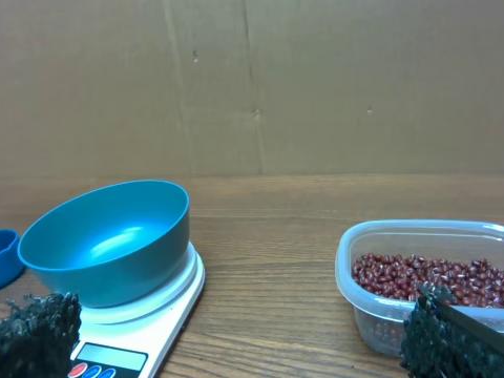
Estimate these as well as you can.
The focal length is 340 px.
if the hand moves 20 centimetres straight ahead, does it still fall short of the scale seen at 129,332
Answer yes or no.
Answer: no
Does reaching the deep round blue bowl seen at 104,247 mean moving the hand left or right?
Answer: left
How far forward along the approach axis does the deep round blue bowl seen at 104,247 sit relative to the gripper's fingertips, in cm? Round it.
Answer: 26
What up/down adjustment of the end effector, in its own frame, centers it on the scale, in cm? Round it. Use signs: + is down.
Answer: +18
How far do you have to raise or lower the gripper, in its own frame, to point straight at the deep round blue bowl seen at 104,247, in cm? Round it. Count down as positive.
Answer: +16
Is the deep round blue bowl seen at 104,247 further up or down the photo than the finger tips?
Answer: up
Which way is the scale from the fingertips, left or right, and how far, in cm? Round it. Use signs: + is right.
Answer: -11
